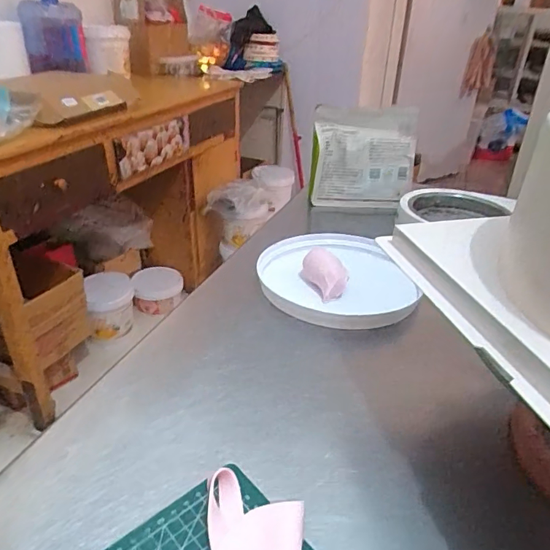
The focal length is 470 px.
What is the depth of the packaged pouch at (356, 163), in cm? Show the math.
Edge pixels: (311, 155), (415, 155)
Real size ≈ 18.4 cm
Size in pixels = 415 - 311 = 104 px
Distance from the camera = focal length × real size / size in pixels = 470 × 18.4 / 104 = 83.2 cm
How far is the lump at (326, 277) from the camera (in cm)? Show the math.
Edge pixels: (306, 254), (343, 293)
Real size ≈ 6.7 cm
Size in pixels = √((343 - 306)² + (293 - 254)²) = 54 px
Distance from the camera = focal length × real size / size in pixels = 470 × 6.7 / 54 = 58.3 cm
